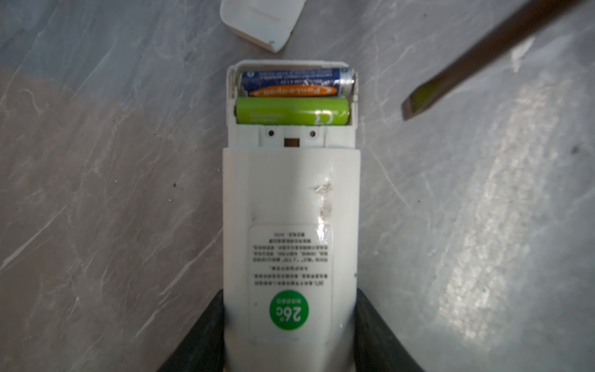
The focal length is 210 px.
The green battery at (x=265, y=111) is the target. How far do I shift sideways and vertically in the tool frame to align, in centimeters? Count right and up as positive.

(-0.8, 7.5)

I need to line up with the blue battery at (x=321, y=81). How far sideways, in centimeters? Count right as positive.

1.3

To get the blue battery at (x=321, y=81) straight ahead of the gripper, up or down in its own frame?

up

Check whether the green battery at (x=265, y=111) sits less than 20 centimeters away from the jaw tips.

yes

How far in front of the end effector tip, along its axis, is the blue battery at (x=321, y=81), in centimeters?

2.8

